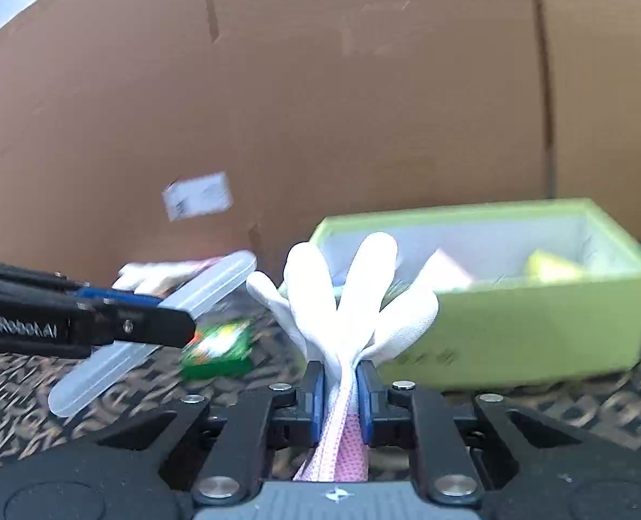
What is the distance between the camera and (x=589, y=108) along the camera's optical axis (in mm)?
333

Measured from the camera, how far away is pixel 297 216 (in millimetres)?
432

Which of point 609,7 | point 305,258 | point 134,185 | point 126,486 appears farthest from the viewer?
point 134,185

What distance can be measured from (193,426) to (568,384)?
11.01 inches

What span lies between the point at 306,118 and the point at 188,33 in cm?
16.5

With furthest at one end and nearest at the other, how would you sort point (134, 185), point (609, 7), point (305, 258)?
point (134, 185)
point (609, 7)
point (305, 258)

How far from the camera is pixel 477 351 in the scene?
0.26 meters

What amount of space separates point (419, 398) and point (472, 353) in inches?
7.48

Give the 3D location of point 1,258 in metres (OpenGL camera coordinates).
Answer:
(-0.547, 0.008, -0.527)

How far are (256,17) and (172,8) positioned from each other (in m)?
0.10

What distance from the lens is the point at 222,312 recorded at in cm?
44.0

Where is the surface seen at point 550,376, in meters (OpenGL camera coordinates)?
(0.171, -0.086, -0.255)

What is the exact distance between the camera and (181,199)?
0.44 metres

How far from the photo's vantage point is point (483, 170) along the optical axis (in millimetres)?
386

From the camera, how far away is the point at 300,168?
41.1 cm

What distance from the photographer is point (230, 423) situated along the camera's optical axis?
0.08m

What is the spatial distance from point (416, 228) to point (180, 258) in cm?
28.0

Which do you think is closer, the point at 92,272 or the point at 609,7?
the point at 609,7

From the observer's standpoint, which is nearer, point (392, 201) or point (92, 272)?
point (392, 201)

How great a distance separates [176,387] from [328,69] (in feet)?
1.09

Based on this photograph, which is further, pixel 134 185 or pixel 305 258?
pixel 134 185

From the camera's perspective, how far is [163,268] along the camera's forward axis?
1.508 feet

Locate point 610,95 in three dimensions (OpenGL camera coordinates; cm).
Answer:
(30.7, 18.1, -32.1)
